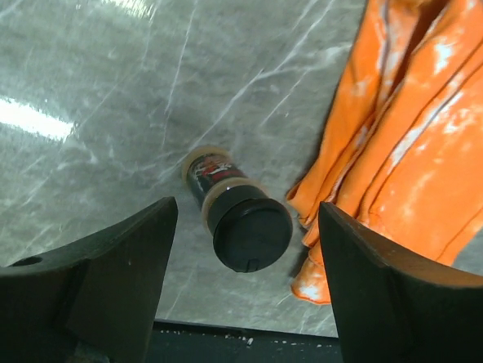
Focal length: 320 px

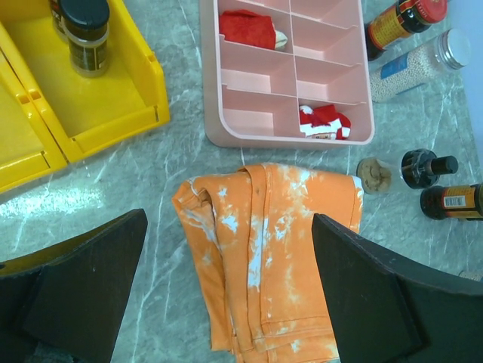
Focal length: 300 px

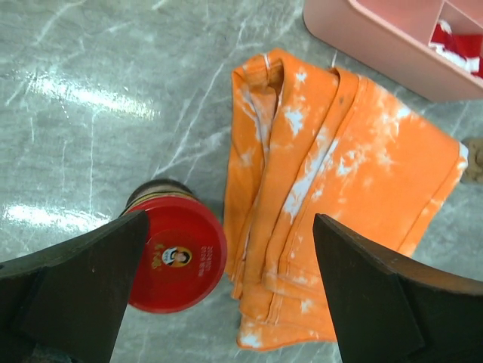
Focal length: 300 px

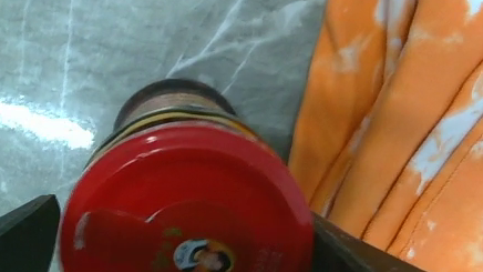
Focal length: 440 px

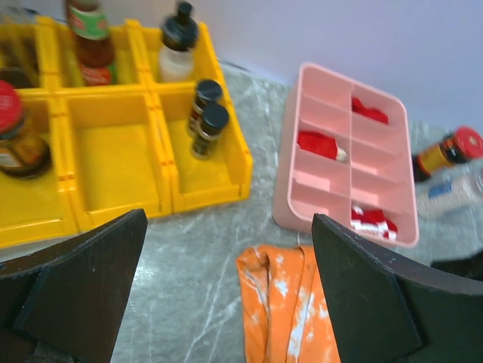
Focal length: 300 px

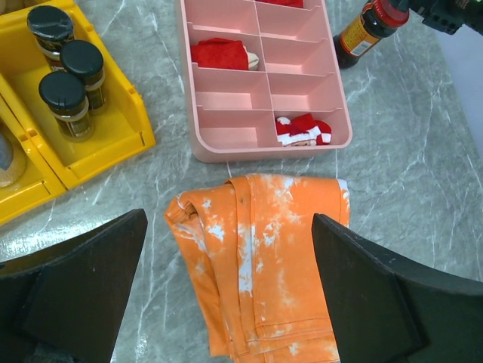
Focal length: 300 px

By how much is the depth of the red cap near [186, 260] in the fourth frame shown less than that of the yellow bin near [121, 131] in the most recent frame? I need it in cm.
29.9

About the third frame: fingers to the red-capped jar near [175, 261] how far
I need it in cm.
3.9

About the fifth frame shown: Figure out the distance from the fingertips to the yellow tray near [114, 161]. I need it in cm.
35.8

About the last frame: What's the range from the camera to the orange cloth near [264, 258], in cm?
40.9

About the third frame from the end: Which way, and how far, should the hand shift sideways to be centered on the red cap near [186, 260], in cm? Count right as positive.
0.6

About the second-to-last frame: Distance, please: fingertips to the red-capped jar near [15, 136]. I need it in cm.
30.1

